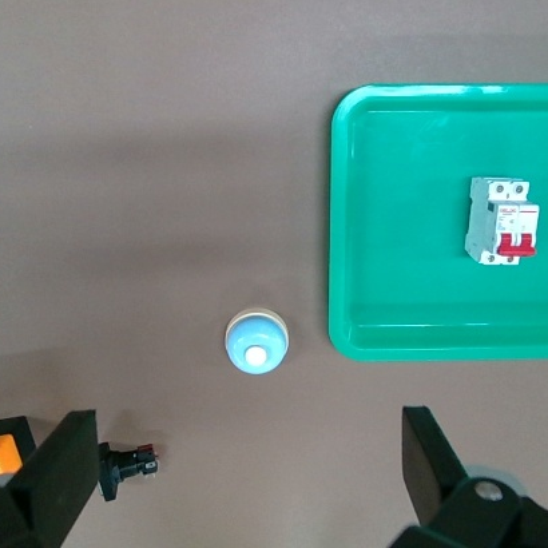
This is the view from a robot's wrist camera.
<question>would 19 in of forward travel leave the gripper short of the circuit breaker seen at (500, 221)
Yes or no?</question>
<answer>no</answer>
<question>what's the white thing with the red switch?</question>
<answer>a circuit breaker</answer>
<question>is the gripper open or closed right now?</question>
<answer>The gripper is open.</answer>
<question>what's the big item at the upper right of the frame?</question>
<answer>It's a green plastic tray.</answer>
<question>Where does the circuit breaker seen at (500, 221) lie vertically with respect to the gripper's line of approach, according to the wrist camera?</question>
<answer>up by 1.4 in</answer>
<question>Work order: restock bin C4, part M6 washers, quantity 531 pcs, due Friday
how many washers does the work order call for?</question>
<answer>It calls for 531 pcs.</answer>
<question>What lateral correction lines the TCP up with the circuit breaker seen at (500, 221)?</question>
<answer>right by 7.8 in</answer>
